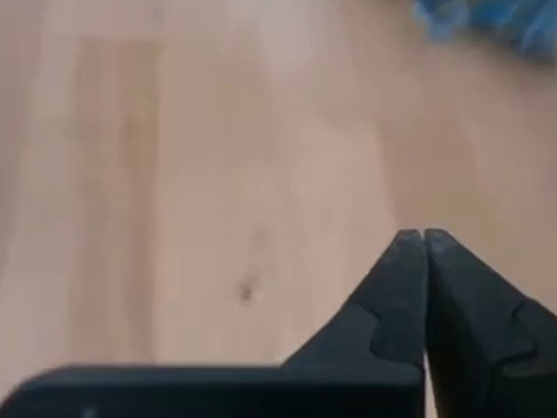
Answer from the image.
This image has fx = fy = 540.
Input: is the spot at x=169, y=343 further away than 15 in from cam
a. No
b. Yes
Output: a
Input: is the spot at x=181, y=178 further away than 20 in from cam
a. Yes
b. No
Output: b
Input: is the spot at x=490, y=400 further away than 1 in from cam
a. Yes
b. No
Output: a
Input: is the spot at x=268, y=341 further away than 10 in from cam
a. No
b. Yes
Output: a
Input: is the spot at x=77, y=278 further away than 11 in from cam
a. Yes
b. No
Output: b
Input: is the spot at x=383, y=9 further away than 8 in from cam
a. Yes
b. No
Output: a
